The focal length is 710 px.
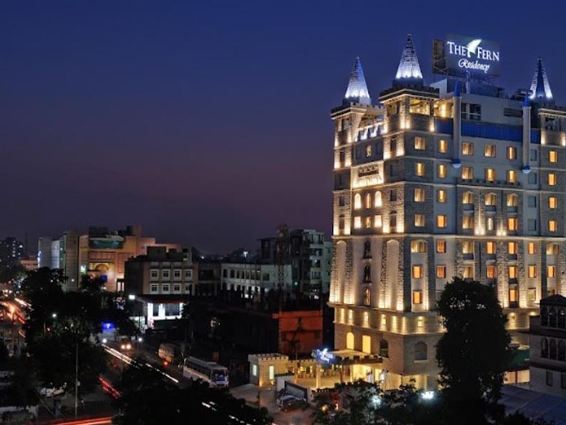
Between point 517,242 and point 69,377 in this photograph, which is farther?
point 517,242

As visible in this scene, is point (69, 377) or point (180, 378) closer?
point (69, 377)

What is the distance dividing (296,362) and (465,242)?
21743 mm

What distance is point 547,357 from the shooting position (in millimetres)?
54905

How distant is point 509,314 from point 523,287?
380 centimetres

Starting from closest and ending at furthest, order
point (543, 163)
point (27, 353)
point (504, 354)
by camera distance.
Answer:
point (504, 354)
point (27, 353)
point (543, 163)

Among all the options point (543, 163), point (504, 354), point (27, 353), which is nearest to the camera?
point (504, 354)

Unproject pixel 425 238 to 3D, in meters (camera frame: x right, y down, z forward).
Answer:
(14.43, 2.61, 71.45)

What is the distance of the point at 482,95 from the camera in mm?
76890

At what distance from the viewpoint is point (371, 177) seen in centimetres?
7622

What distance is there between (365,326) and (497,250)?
643 inches

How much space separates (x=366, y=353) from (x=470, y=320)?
21269mm

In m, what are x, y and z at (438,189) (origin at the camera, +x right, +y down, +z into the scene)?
(16.06, -2.38, 72.99)

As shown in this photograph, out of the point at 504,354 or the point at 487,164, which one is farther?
the point at 487,164

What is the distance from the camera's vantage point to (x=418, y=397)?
36635mm

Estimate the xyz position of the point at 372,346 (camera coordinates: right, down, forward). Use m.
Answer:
(9.26, 13.86, 73.10)

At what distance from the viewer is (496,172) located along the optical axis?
76304mm

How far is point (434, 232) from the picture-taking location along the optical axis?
237ft

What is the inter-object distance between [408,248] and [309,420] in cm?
2323

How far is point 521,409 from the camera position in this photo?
42510 millimetres

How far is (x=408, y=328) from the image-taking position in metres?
68.8

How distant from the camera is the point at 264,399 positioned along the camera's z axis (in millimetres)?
62225

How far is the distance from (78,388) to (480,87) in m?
52.0
